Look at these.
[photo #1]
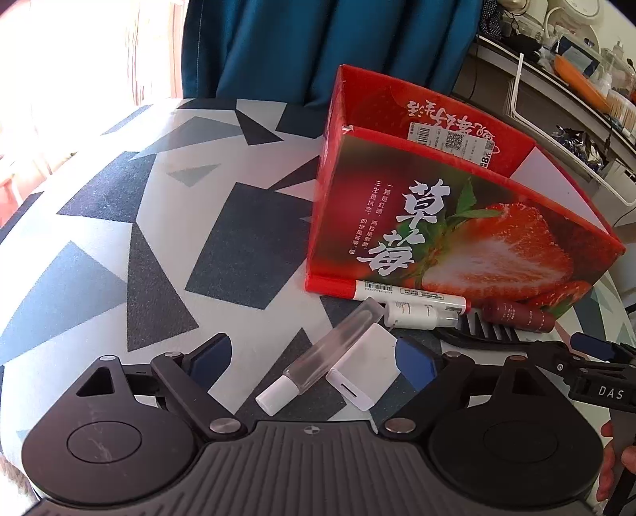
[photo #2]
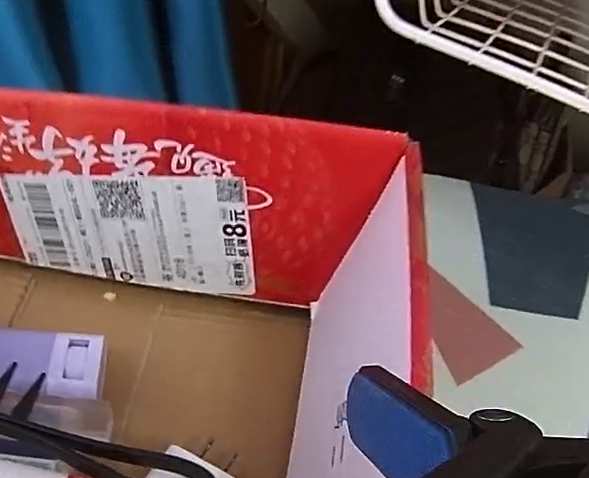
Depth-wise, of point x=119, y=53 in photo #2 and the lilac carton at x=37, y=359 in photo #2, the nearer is the lilac carton at x=37, y=359 in photo #2.
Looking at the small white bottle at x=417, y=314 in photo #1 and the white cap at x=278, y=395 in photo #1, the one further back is the small white bottle.
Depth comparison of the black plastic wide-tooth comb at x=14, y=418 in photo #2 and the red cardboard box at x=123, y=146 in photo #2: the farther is the red cardboard box.
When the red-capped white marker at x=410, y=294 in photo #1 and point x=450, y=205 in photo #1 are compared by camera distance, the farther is the red-capped white marker at x=410, y=294 in photo #1.
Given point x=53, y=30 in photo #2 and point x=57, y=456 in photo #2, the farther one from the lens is point x=53, y=30 in photo #2.
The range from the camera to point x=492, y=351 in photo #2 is 14.6 inches.
